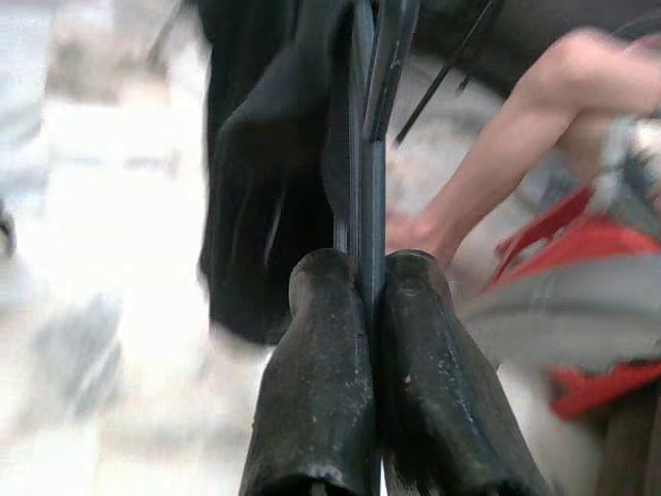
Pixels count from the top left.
farther item, point (134,129) vs point (46,461)	point (134,129)
camera depth of point (558,393)	964 mm
point (400,380) observed depth	61 mm
nearest pick (point (529,474), point (148,433))	point (529,474)
direct distance point (558,393)–point (46,461)	1043 mm
